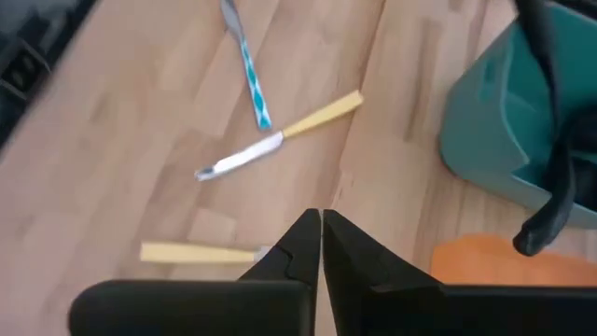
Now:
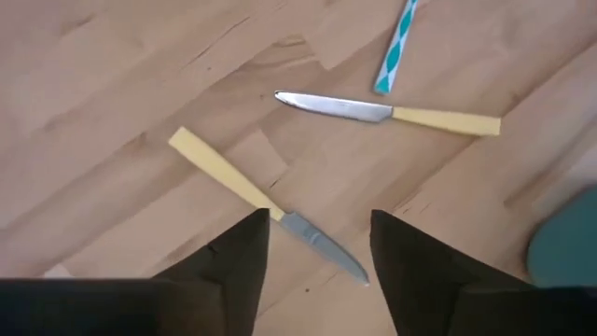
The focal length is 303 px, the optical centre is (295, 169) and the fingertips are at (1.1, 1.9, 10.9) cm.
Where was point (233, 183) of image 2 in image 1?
[205, 257]
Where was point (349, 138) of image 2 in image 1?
[267, 172]
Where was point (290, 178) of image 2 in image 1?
[244, 225]
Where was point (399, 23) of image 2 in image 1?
[248, 78]
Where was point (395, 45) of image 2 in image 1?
[255, 92]
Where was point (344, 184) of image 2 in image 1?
[285, 204]
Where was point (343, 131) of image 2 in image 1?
[259, 169]
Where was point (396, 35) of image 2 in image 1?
[251, 86]
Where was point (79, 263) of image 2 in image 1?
out of view
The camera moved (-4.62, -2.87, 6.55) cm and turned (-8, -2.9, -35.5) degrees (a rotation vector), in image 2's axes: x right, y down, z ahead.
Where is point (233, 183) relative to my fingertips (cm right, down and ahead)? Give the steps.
Same point in image 1: (205, 257)
Lens distortion: small
With the camera's turn undone = (205, 257) rotated by (8, 2.9, 35.5) degrees = (201, 153)
Parallax in x = 201 - 233 = -32 px
Pixels from centre = 201 - 295 = -94 px
Depth = (focal length * move right - pixels from centre * move ahead) / parallax = (303 * (-4.62) - (-94) * 6.55) / (-32) = (-1399.86 - (-615.7)) / (-32) = -784.16 / (-32) = 24.5 cm
Right of the camera = (x - centre x) * depth / focal length = (233 - 295) * 24.5 / 303 = -5.0 cm
Down from the camera = (y - centre y) * depth / focal length = (183 - 169) * 24.5 / 303 = 1.1 cm
Offset = (right, down, depth) - fingertips = (-5.0, 1.1, 24.5) - (1.1, 1.9, 10.9) = (-6.1, -0.8, 13.6) cm
Would the fingertips close on that exact spot? no
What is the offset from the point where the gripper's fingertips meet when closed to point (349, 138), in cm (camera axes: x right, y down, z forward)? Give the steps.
Same point in image 1: (267, 172)
Lens distortion: small
With the camera's turn undone = (267, 172) rotated by (8, 2.9, 35.5) degrees = (298, 120)
Parallax in x = 298 - 349 = -51 px
Pixels from centre = 298 - 295 = 3 px
Depth = (focal length * move right - pixels from centre * move ahead) / parallax = (303 * (-4.62) - 3 * 6.55) / (-51) = (-1399.86 - 19.65) / (-51) = -1419.51 / (-51) = 27.8 cm
Right of the camera = (x - centre x) * depth / focal length = (349 - 295) * 27.8 / 303 = 5.0 cm
Down from the camera = (y - centre y) * depth / focal length = (138 - 169) * 27.8 / 303 = -2.8 cm
Offset = (right, down, depth) - fingertips = (5.0, -2.8, 27.8) - (1.1, 1.9, 10.9) = (3.9, -4.7, 16.9) cm
Would the fingertips close on that exact spot? no
